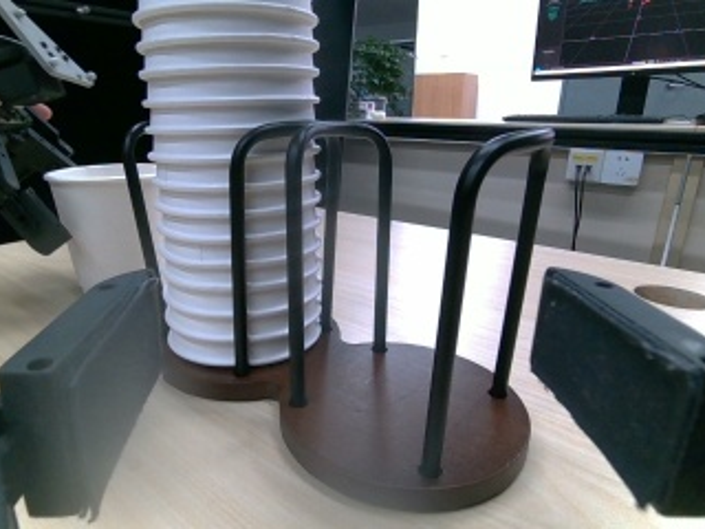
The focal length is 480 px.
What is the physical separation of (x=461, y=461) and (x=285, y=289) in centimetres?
10.7

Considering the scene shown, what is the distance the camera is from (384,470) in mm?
176

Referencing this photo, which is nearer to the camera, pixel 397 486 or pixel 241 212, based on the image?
pixel 397 486

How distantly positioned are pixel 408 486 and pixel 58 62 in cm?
33.7

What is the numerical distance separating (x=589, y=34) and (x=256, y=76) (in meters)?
1.729

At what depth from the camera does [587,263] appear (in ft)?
1.517

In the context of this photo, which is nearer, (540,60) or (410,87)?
(540,60)

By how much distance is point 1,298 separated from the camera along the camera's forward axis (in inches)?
13.43

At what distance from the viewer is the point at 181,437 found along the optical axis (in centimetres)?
20.2

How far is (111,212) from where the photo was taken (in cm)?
30.3

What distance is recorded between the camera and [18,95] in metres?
0.298

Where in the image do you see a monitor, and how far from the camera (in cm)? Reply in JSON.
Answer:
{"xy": [651, 36], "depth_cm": 151.0}

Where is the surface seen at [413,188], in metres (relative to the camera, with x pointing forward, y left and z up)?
(1.687, -0.205, 0.264)

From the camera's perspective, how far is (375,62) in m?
4.414

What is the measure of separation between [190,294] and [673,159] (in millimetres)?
1396

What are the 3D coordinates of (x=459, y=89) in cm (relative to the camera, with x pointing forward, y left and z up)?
(415.9, -89.5, 148.8)

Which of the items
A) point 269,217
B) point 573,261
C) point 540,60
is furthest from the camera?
point 540,60

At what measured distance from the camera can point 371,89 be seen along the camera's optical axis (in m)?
4.434
